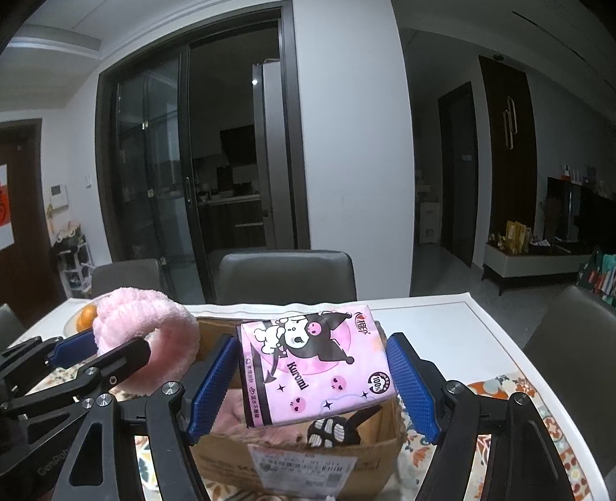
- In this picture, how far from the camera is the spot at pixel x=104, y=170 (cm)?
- 136.5 cm.
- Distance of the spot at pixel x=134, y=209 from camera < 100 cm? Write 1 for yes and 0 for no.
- 0
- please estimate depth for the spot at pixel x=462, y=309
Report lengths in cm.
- 49.4 cm.
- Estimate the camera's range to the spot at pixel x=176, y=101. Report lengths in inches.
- 50.4 in.
